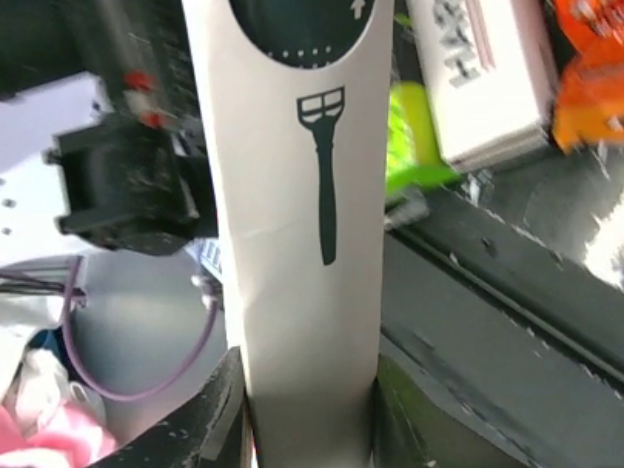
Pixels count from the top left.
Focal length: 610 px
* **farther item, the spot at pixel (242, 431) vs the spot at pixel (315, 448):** The spot at pixel (315, 448).
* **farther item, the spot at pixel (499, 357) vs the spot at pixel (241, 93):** The spot at pixel (499, 357).
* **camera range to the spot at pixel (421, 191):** 38 centimetres.
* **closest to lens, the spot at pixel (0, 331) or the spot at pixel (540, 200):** The spot at pixel (540, 200).
